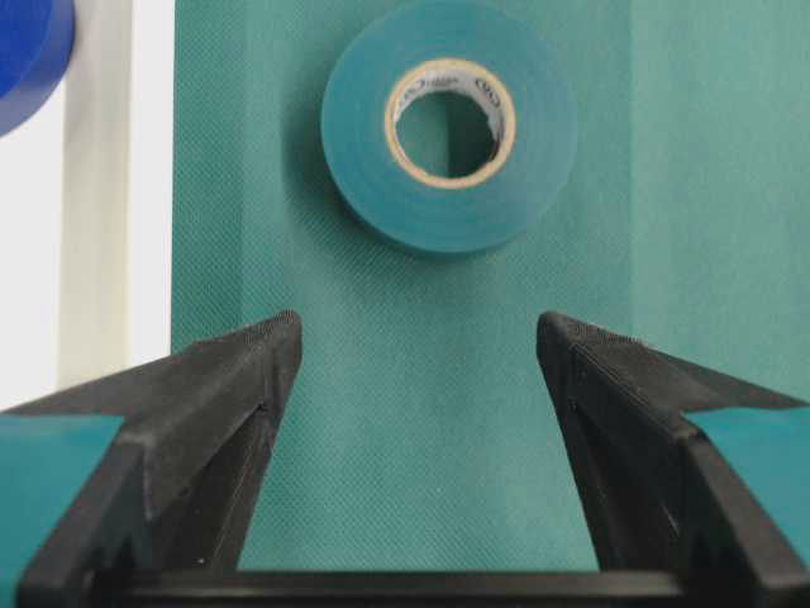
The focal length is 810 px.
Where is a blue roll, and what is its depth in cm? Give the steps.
Location: (462, 47)
Endpoints: (322, 126), (576, 126)
Size in the image = 576 - 322 = 254 px
Physical size ≈ 7.1 cm
Distance = focal length · physical size / size in the image = 810 · 7.1 / 254 = 22.6 cm
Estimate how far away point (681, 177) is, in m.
0.244
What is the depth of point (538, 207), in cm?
22.4
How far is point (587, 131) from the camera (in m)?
0.244
